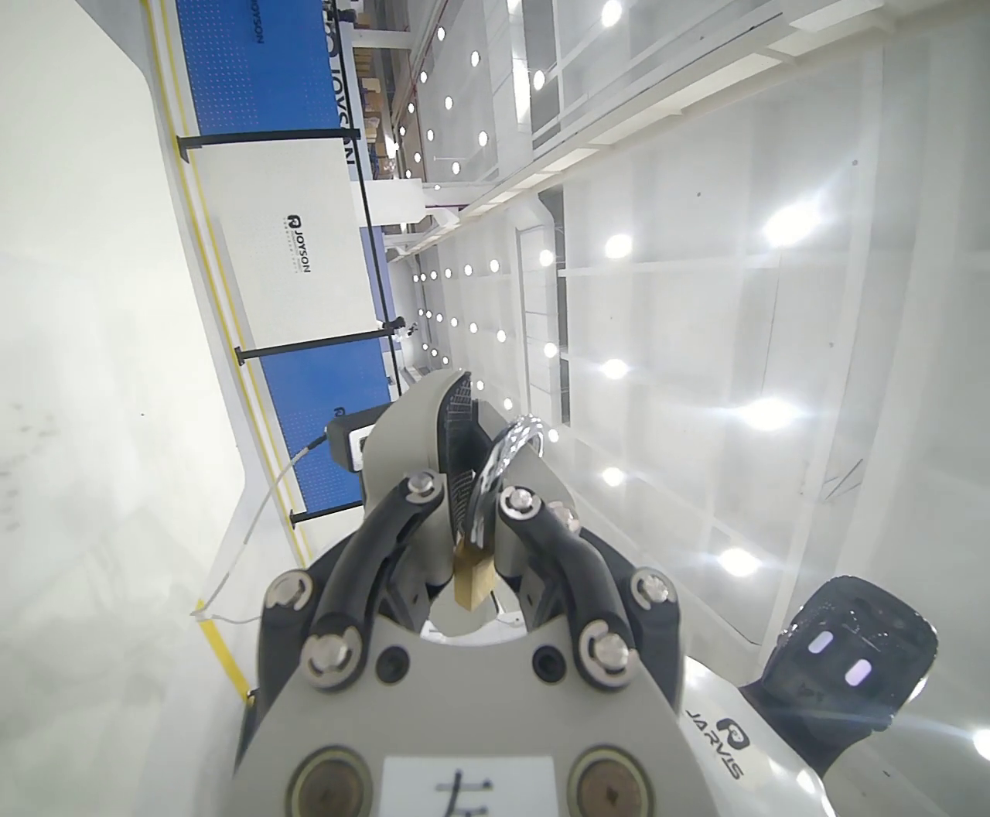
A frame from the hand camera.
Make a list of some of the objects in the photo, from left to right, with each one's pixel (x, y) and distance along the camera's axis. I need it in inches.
1. blue barrier panel: [253, 66]; 70.6 in
2. white barrier panel: [285, 211]; 80.1 in
3. blue barrier panel: [307, 388]; 92.4 in

